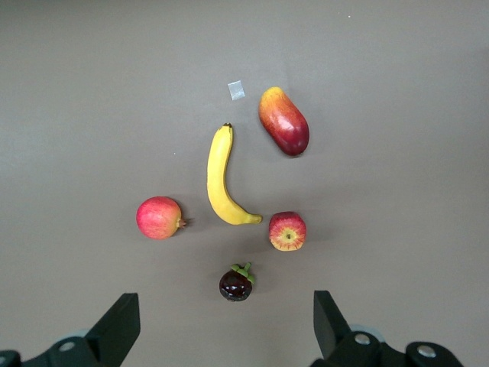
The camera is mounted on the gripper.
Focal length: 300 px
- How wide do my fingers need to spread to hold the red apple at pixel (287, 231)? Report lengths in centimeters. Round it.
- 6 centimeters
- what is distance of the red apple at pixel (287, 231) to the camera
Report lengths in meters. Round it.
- 0.50 meters
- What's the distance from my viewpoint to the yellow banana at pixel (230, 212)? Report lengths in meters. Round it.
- 0.53 meters
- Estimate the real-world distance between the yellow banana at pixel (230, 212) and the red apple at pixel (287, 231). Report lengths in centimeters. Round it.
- 11 centimeters
